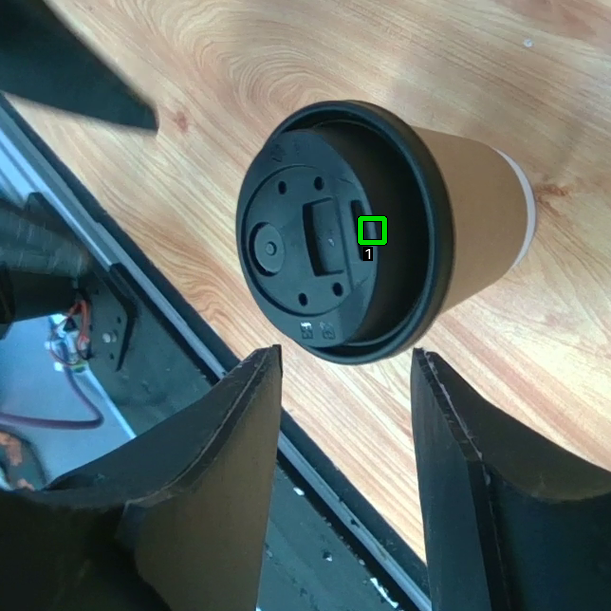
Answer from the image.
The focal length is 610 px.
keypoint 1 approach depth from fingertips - 43 mm.
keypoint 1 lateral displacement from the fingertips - Right: 8 mm.
